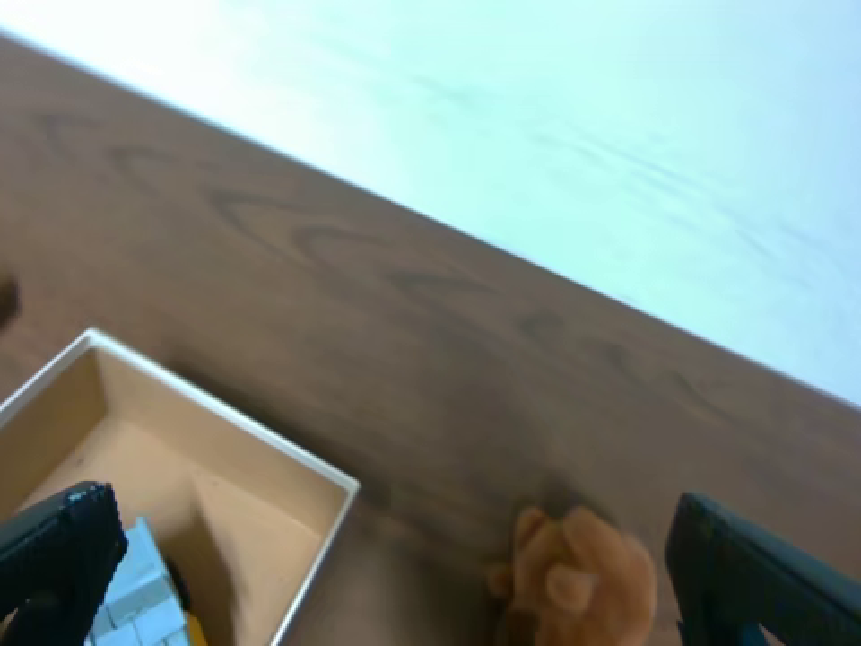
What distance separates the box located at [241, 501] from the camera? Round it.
Estimated at 41 cm.

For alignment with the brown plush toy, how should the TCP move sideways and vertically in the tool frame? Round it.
About 12 cm right and 22 cm down.

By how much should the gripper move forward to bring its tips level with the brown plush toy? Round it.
18 cm.

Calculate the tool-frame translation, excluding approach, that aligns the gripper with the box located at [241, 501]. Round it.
Go 10 cm left and 21 cm down.

